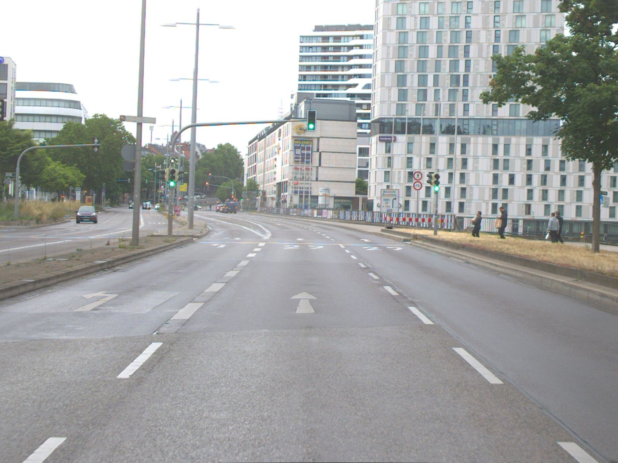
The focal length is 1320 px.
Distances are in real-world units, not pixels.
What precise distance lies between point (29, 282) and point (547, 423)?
1499cm

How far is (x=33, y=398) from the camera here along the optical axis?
10486 millimetres

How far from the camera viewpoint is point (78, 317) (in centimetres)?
1819

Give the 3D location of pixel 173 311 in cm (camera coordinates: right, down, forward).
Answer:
(-195, 115, 1902)

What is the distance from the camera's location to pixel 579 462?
818cm

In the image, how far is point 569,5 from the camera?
43439 millimetres

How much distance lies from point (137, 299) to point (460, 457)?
44.3 feet

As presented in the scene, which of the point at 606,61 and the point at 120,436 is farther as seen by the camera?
the point at 606,61

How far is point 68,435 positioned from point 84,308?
35.6 feet

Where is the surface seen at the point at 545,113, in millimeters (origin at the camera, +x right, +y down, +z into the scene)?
(8043, -3979, 44878)

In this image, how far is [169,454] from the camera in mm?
8412

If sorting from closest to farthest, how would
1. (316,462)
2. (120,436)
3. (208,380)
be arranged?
1. (316,462)
2. (120,436)
3. (208,380)

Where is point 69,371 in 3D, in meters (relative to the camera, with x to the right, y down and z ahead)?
(-2.21, 1.28, 12.23)

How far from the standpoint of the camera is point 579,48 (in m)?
41.2

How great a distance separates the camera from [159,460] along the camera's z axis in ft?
26.8

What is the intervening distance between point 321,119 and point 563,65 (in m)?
20.6

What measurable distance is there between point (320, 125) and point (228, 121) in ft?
14.0

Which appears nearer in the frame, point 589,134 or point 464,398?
point 464,398

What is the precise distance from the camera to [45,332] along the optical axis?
53.0 ft

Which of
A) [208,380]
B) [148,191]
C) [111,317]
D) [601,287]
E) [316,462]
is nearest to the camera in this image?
[316,462]

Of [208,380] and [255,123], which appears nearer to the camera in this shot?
[208,380]

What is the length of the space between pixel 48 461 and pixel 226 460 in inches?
42.4

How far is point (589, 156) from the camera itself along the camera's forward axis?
140 ft
